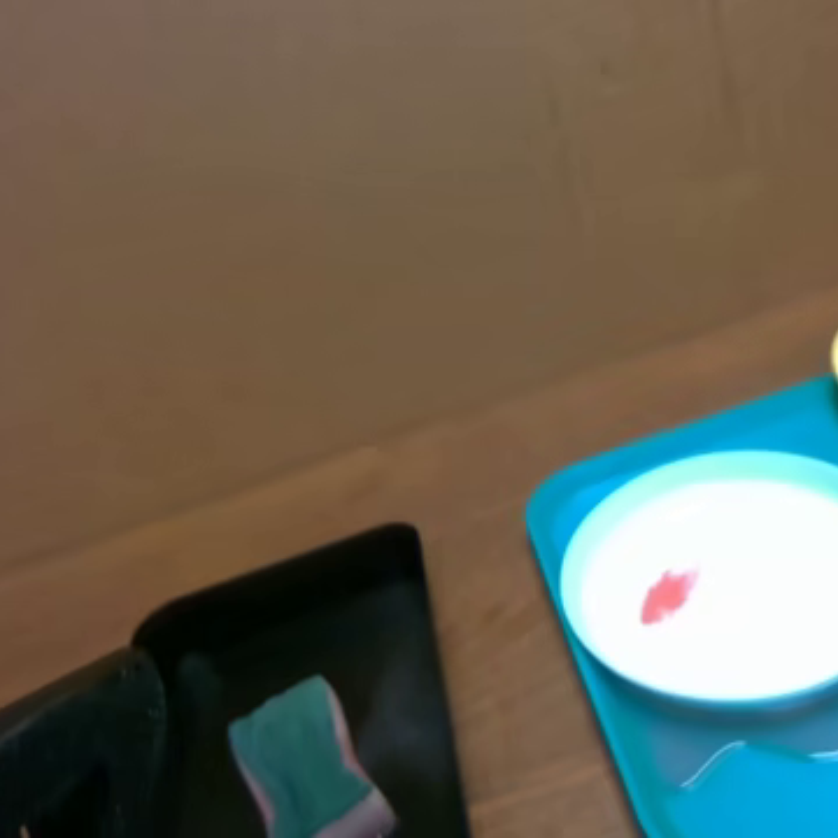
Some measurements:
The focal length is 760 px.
**Question:** For the black tray @ (327, 615) and the sponge @ (322, 801), which is farther from the gripper's fingertips?
**Answer:** the black tray

**Question:** are my fingertips left of the turquoise tray @ (729, 776)? Write 1 for yes and 0 for no.
**Answer:** 1

**Question:** with the turquoise tray @ (729, 776) as reference, is the black tray @ (327, 615) up or down in the image
**Answer:** up

**Question:** The turquoise tray @ (729, 776) doesn't move, so does the black tray @ (327, 615) have to travel farther from the camera or closer to the camera to get to it?
**Answer:** closer

